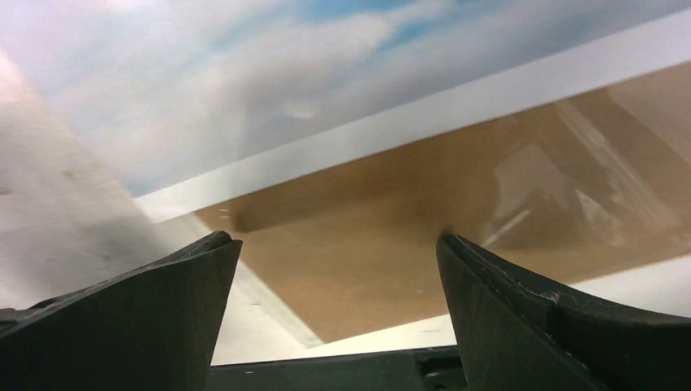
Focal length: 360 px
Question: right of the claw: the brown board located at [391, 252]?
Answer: yes

